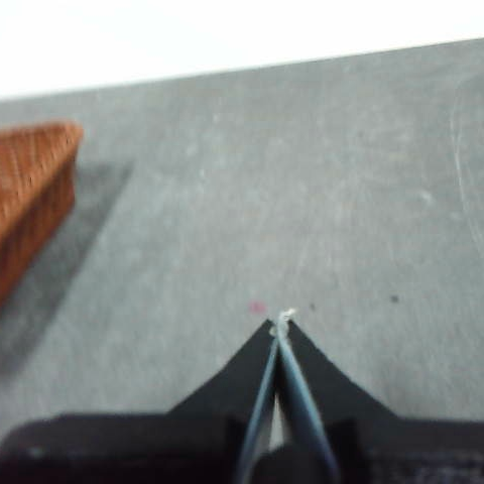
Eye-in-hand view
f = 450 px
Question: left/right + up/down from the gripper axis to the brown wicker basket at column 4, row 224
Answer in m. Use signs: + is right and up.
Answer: [-0.182, -0.025]

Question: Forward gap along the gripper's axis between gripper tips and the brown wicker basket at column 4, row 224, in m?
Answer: 0.167

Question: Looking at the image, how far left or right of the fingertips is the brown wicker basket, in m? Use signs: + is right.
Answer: -0.182

